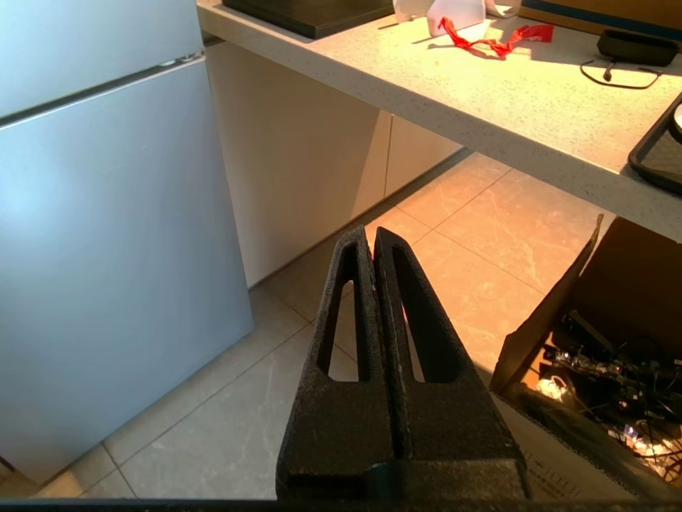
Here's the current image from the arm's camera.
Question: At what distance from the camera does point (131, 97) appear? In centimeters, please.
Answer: Approximately 71.8 centimeters.

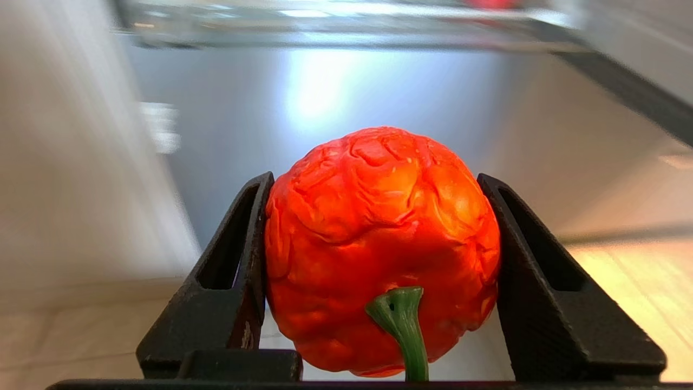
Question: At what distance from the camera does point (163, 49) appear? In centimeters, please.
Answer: Approximately 49.9 centimeters.

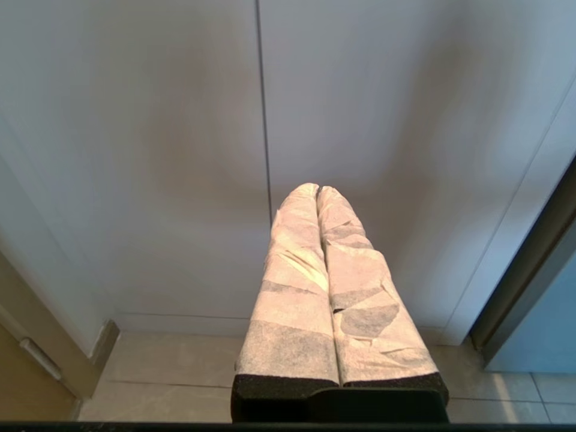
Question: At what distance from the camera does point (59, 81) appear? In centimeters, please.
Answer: Approximately 60.2 centimeters.

